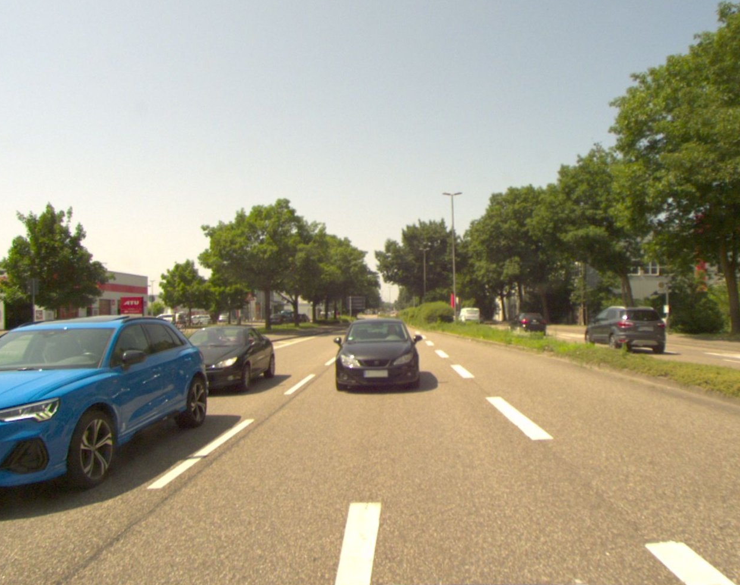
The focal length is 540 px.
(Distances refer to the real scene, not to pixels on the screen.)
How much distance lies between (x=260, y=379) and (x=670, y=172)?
21.4 metres

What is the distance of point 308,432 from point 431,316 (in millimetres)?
39826

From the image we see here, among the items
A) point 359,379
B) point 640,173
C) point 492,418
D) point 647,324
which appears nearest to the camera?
point 492,418

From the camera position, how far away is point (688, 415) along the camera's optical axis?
775 centimetres

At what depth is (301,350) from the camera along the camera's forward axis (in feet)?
80.9

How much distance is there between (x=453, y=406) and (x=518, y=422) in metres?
1.73

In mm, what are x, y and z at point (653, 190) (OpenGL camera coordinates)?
(13064, 4623, -24301)

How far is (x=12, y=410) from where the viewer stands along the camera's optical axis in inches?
183

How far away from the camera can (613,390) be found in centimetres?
1029

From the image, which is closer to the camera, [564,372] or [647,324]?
[564,372]

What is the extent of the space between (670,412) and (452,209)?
3353 cm

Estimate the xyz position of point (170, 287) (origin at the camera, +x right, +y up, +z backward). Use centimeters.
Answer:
(-2041, 41, -5742)

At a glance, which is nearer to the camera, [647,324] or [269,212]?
[647,324]

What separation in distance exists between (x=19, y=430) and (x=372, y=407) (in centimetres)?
586

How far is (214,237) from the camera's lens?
136 feet

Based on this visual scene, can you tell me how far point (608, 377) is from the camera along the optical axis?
39.9 ft

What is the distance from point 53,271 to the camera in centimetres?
3493

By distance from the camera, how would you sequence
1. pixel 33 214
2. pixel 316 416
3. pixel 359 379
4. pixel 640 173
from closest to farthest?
pixel 316 416, pixel 359 379, pixel 640 173, pixel 33 214

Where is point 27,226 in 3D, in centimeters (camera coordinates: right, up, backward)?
(-2082, 394, -3461)

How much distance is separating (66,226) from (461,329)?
26066mm

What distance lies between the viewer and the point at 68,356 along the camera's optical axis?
6829 millimetres

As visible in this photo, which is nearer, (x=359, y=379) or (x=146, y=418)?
(x=146, y=418)

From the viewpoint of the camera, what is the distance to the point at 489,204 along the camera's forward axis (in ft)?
215
